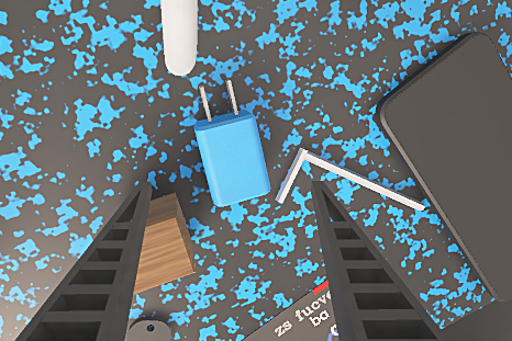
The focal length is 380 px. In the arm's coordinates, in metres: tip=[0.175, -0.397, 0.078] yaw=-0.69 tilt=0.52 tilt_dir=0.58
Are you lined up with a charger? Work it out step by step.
Charger: pixel (232, 154)
Where the gripper would land: (213, 151)
Offset right in the picture ≈ 0.008 m
Offset up in the picture ≈ -0.001 m
Picture right, in the arm's axes = (cos(yaw), sin(yaw)) = (cos(-0.69), sin(-0.69)) = (0.771, -0.637)
Picture up, in the arm's axes = (-sin(yaw), cos(yaw)) = (0.637, 0.771)
Move = offset right × picture right + offset up × picture up = 0.008 × (0.771, -0.637) + (-0.001) × (0.637, 0.771) = (0.006, -0.006) m
Target = tip + move = (0.175, -0.397) + (0.006, -0.006) = (0.181, -0.403) m
Length of the move = √(0.006² + (-0.006)²) = 0.008 m
Lined up (within 0.02 m)? 0.008 < 0.02, so yes
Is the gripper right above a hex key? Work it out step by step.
Hex key: pixel (344, 173)
Where the gripper would land: (213, 151)
Offset right in the picture ≈ 0.071 m
Offset up in the picture ≈ -0.018 m
Picture right, in the arm's axes = (cos(yaw), sin(yaw)) = (cos(-0.69), sin(-0.69)) = (0.771, -0.637)
Picture up, in the arm's axes = (-sin(yaw), cos(yaw)) = (0.637, 0.771)
Move = offset right × picture right + offset up × picture up = 0.071 × (0.771, -0.637) + (-0.018) × (0.637, 0.771) = (0.043, -0.059) m
Target = tip + move = (0.175, -0.397) + (0.043, -0.059) = (0.218, -0.456) m
Length of the move = √(0.043² + (-0.059)²) = 0.073 m
Lined up (within 0.02 m)? 0.073 ≥ 0.02, so no
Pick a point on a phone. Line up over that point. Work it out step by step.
Phone: pixel (474, 159)
Where the gripper would land: (213, 151)
Offset right in the picture ≈ 0.144 m
Offset up in the picture ≈ -0.013 m
Picture right, in the arm's axes = (cos(yaw), sin(yaw)) = (cos(-0.69), sin(-0.69)) = (0.771, -0.637)
Picture up, in the arm's axes = (-sin(yaw), cos(yaw)) = (0.637, 0.771)
Move = offset right × picture right + offset up × picture up = 0.144 × (0.771, -0.637) + (-0.013) × (0.637, 0.771) = (0.103, -0.102) m
Target = tip + move = (0.175, -0.397) + (0.103, -0.102) = (0.278, -0.499) m
Length of the move = √(0.103² + (-0.102)²) = 0.145 m
Already lined up (within 0.02 m)? 0.145 ≥ 0.02, so no
